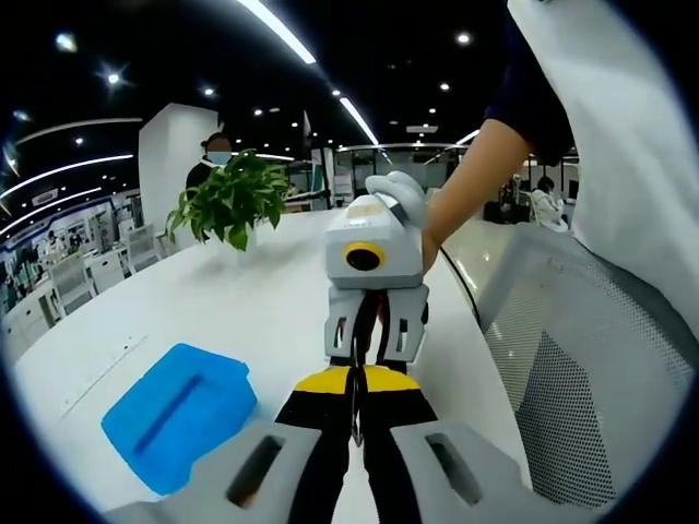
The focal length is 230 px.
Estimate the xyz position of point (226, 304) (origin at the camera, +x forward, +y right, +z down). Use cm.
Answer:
(41.5, -26.1, 8.4)

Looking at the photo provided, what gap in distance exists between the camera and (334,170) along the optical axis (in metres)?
5.494

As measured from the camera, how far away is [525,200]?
4071mm

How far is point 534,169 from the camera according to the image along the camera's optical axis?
3.859m

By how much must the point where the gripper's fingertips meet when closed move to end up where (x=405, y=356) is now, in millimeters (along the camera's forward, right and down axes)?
(33, 32, 7)

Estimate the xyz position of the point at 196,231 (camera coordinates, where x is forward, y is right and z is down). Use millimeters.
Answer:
(567, -472, -93)

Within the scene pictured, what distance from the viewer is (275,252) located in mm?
739

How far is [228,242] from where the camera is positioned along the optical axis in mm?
598

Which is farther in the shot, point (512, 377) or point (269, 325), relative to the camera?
point (269, 325)

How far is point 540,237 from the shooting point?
24.2 centimetres

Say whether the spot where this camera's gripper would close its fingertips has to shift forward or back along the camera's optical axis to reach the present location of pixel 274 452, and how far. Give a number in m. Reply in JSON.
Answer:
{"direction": "back", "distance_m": 0.068}

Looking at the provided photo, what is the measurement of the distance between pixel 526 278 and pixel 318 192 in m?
1.939

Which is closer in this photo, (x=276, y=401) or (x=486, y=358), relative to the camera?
(x=276, y=401)

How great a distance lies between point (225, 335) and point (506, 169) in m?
0.459

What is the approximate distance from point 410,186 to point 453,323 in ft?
0.781

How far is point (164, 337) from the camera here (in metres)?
0.293

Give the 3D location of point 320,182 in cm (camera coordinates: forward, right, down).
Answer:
(199.1, -30.7, -72.8)

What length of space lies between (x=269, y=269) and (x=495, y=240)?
13.425 feet

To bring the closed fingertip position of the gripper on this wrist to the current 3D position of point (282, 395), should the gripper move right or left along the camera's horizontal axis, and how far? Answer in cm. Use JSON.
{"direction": "left", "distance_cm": 8.2}

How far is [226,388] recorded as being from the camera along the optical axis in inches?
8.17

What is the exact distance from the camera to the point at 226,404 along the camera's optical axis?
6.02 inches

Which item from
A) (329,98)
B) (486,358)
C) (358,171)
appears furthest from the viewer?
(358,171)

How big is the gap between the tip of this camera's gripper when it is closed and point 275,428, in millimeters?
68

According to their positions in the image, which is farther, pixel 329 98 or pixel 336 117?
pixel 336 117

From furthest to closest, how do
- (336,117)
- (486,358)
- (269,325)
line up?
(336,117), (269,325), (486,358)

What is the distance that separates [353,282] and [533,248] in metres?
0.264

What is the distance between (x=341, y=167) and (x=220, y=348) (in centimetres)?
577.6
